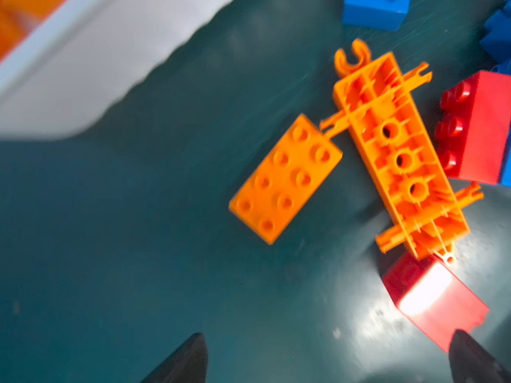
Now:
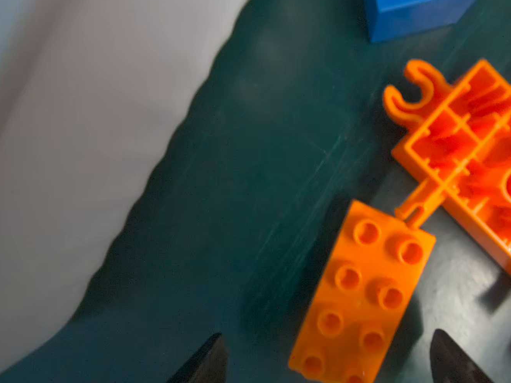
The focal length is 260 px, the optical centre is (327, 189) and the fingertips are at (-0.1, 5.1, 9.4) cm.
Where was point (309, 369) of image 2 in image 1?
[241, 209]
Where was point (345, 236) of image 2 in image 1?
[288, 134]
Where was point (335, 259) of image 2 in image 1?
[278, 146]
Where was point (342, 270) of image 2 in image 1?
[280, 154]
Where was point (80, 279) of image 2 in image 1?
[103, 99]
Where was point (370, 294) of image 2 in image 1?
[293, 175]
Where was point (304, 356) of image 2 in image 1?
[240, 200]
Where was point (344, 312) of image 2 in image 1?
[273, 180]
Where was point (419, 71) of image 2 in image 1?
[359, 47]
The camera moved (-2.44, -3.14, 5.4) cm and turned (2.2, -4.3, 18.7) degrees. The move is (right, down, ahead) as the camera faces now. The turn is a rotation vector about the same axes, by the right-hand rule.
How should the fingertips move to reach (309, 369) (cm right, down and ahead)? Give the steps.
Match in image 1: (241, 209)
Lens distortion: small, but non-square pixels can throw off triangulation
Depth ≈ 9.0 cm
Right of the camera ≈ -0.6 cm
Down from the camera ≈ 5.8 cm
From the fingertips = (right, down, depth) − fingertips = (-0.6, 5.8, 9.0) − (-0.1, 5.1, 9.4) = (-0.5, 0.7, -0.4) cm
Is that point where the fingertips would close? yes
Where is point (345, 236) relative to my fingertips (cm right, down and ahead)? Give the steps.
Match in image 1: (288, 134)
Lens distortion: small, but non-square pixels can throw off triangulation
Depth ≈ 8.8 cm
Right of the camera = (x − centre x) × depth / focal length = (345 − 327) × 8.8 / 260 = 0.6 cm
Down from the camera = (y − centre y) × depth / focal length = (236 − 189) × 8.8 / 260 = 1.6 cm
From the fingertips = (right, down, depth) − fingertips = (0.6, 1.6, 8.8) − (-0.1, 5.1, 9.4) = (0.7, -3.5, -0.6) cm
Is that point where the fingertips would close? no
